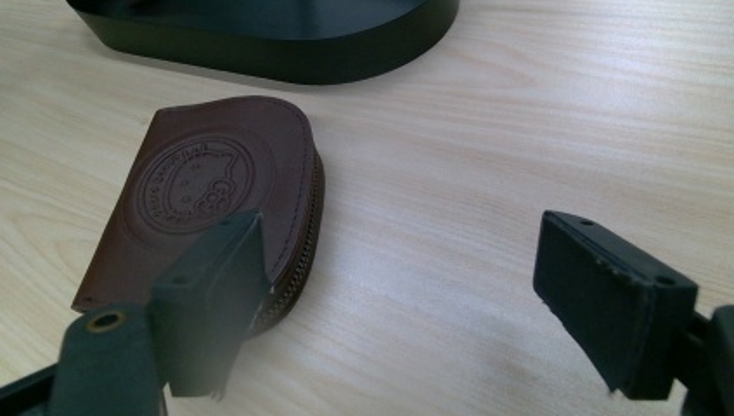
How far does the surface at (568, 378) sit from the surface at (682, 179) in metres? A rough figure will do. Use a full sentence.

Going straight from the surface at (682, 179) to the surface at (568, 378) covers 0.10 meters.

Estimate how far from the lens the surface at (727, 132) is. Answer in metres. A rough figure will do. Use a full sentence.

The surface at (727, 132) sits 0.16 meters from the camera.

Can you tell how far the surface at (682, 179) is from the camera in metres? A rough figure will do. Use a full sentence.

The estimated depth of the surface at (682, 179) from the camera is 0.15 meters.

